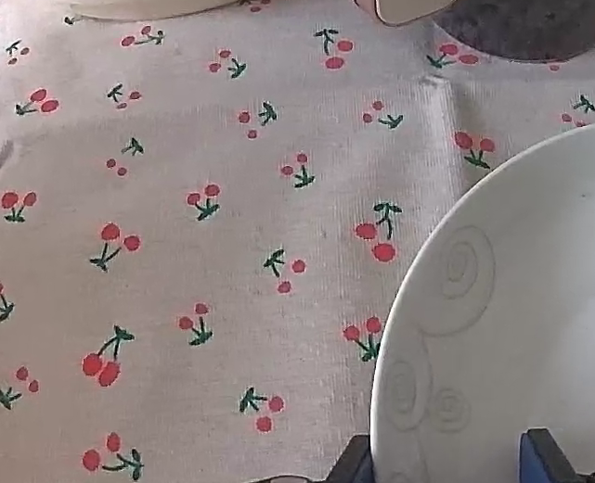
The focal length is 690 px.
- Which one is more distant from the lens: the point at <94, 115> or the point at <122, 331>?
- Farther: the point at <94, 115>
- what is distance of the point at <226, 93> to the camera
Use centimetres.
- About 23.2 centimeters.
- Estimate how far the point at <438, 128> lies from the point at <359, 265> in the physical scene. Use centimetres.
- About 5.3 centimeters.
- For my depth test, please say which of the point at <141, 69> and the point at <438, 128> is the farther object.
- The point at <141, 69>, I'd say.
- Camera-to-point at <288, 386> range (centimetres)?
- 18.0 centimeters from the camera.
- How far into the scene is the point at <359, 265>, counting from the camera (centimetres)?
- It's roughly 19.3 centimeters from the lens.
